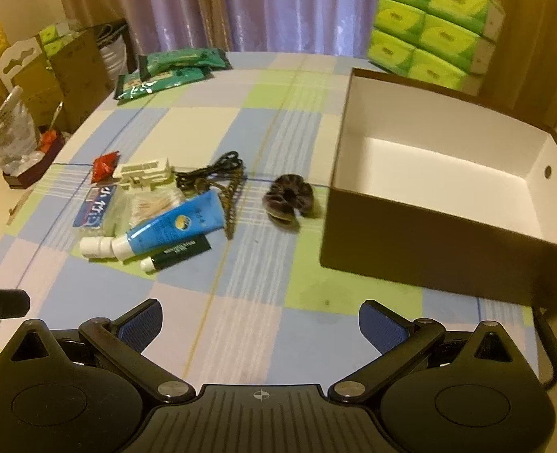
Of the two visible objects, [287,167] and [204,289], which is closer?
[204,289]

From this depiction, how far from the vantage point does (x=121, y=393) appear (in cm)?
5.0

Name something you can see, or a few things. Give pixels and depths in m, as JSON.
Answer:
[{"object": "dark lip balm", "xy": [177, 254], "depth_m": 0.321}, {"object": "white bottle", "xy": [98, 246], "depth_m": 0.314}, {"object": "brown box", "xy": [438, 249], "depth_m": 0.242}, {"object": "blue tube", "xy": [177, 225], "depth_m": 0.336}, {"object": "dark scrunchie", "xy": [290, 199], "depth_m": 0.352}]

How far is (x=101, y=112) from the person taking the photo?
0.548 meters

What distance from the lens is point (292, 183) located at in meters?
0.348

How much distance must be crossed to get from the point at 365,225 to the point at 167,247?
0.222m

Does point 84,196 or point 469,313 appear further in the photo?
point 84,196

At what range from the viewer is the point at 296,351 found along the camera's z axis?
264 mm

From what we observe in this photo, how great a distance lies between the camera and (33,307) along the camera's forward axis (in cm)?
28.3

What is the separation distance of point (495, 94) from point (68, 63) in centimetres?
151.5

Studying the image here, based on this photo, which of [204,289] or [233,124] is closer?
[204,289]

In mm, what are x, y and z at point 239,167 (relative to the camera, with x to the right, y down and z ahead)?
(-53, -81, 406)

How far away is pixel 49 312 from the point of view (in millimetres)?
282

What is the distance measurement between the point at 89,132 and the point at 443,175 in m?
0.647

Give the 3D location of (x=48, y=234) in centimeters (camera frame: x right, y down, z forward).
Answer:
(-34.3, 1.1, 35.7)

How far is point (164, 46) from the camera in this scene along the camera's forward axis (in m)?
1.373

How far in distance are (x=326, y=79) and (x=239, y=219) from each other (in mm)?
393

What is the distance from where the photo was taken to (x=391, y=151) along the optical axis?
0.426 m
